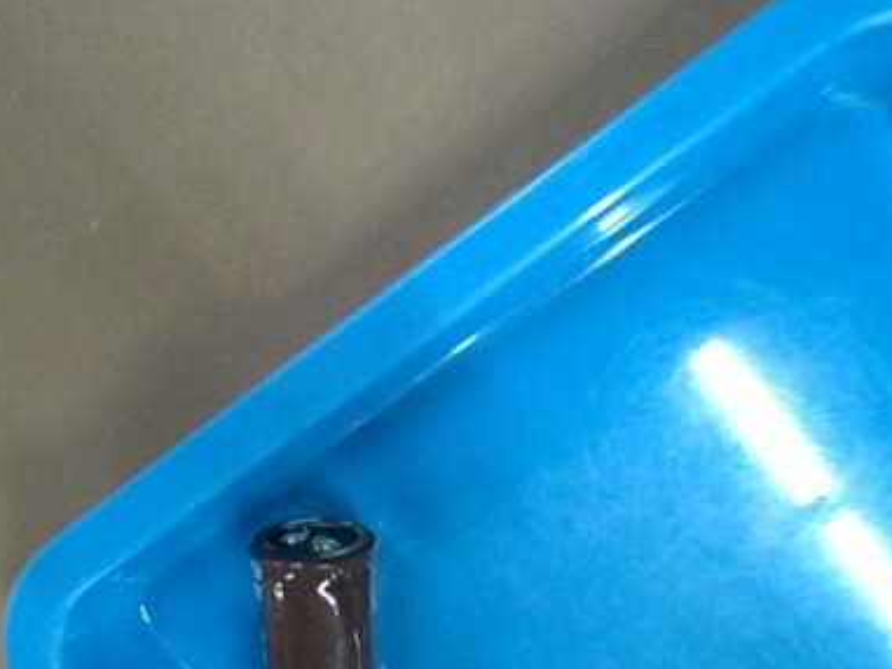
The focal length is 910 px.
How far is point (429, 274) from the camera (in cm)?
18.2
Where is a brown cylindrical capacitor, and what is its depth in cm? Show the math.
Location: (319, 658)
Endpoints: (265, 657), (373, 655)
Span in pixels = sqrt((373 - 265)^2 + (657 - 655)^2) = 108 px
Real span ≈ 2.5 cm
Distance = focal length * real span / span in pixels = 910 * 2.5 / 108 = 21.1 cm
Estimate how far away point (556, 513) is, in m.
0.22
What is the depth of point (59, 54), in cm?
20.3
